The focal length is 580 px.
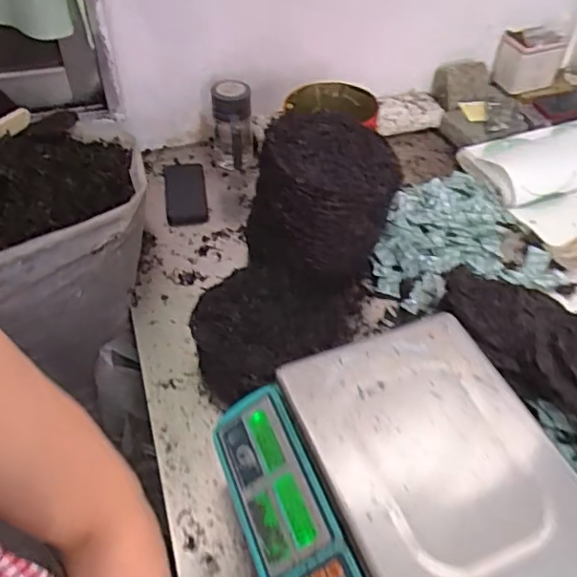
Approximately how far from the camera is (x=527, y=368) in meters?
0.75

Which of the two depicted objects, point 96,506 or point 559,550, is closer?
point 96,506

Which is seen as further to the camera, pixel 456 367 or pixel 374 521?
pixel 456 367

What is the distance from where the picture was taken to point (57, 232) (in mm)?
813

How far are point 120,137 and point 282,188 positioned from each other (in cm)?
37.4

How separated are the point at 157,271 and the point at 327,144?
1.138ft

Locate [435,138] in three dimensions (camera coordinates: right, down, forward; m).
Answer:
(0.308, -0.316, 1.216)

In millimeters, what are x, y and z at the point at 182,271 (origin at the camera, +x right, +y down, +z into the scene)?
(-174, -28, 954)

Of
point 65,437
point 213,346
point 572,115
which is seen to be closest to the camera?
point 65,437

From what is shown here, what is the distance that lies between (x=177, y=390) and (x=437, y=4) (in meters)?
0.88

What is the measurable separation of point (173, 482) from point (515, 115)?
955mm

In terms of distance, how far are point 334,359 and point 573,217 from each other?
25.08 inches

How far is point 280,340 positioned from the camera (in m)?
0.79

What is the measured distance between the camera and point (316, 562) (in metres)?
0.54

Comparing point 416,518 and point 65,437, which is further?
point 416,518

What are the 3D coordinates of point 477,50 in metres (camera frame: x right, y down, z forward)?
(0.402, -0.508, 1.234)

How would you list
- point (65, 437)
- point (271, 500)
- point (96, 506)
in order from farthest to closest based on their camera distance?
point (271, 500) → point (96, 506) → point (65, 437)

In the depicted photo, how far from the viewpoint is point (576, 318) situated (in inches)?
30.84

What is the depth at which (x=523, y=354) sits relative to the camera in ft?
2.48

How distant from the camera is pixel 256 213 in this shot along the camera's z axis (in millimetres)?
900

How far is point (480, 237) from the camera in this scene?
0.98m

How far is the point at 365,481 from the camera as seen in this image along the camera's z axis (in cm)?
55.4

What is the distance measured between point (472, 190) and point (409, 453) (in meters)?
0.61
